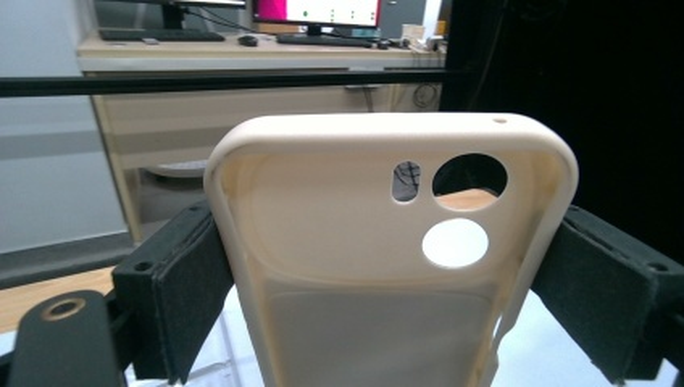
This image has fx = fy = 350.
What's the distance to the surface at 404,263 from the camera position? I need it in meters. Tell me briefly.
The surface at 404,263 is at a depth of 0.089 meters.
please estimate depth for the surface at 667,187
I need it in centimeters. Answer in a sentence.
The camera sees the surface at 667,187 at a depth of 100.9 centimeters.
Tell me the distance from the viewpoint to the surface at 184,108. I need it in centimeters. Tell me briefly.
The surface at 184,108 sits 128.9 centimeters from the camera.
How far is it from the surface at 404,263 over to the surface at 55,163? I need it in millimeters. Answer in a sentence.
The direct distance between the surface at 404,263 and the surface at 55,163 works out to 1454 millimeters.
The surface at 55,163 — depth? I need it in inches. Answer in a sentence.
Relative to the camera, the surface at 55,163 sits at a depth of 45.6 inches.
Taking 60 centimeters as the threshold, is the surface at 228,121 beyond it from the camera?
Yes.
